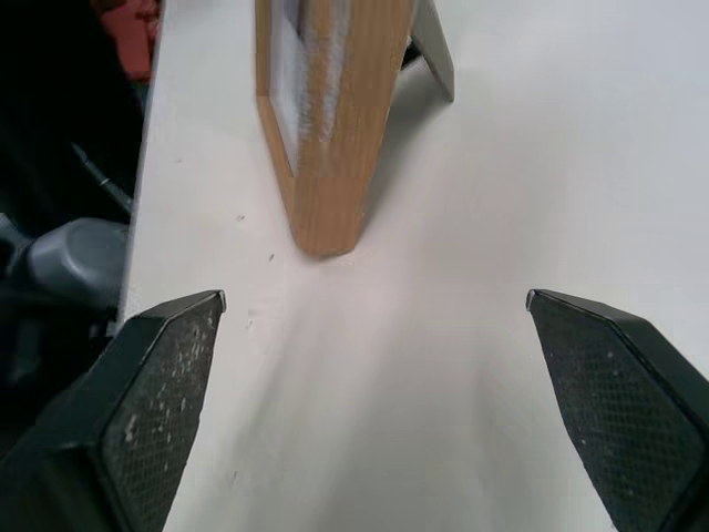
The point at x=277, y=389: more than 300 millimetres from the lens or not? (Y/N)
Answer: N.
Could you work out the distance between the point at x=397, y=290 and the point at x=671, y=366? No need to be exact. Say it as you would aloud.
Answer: One hundred five millimetres.
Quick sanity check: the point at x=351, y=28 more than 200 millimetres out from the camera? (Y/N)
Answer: N.
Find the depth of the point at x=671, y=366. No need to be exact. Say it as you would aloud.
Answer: Sixty-four millimetres.
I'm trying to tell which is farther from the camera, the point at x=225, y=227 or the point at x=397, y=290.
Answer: The point at x=225, y=227.
